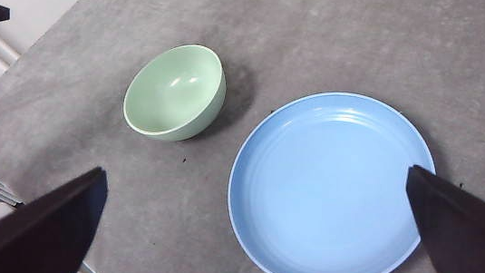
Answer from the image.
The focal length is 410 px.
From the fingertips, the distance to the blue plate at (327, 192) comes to 30.1 cm.
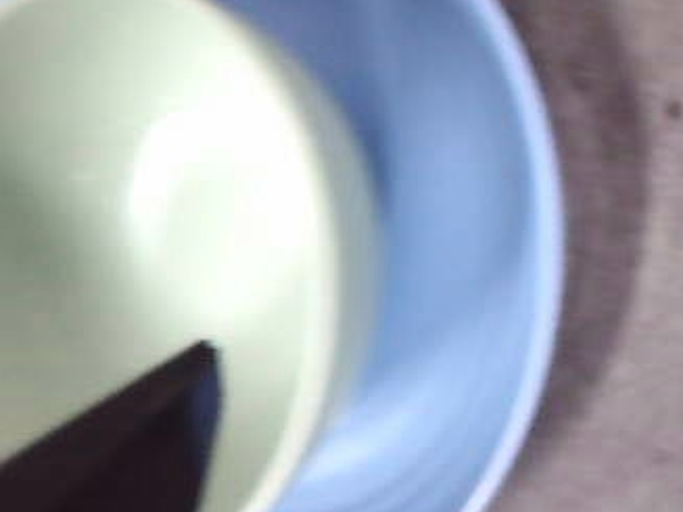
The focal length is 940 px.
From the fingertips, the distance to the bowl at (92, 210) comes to 18.6 cm.
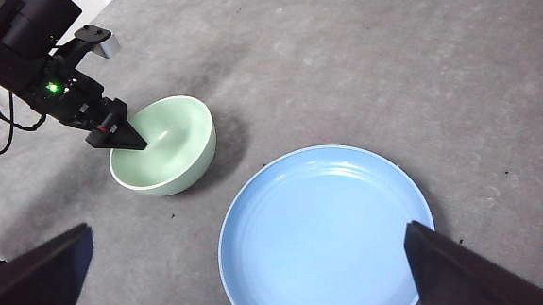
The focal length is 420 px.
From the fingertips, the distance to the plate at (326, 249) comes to 29.7 cm.
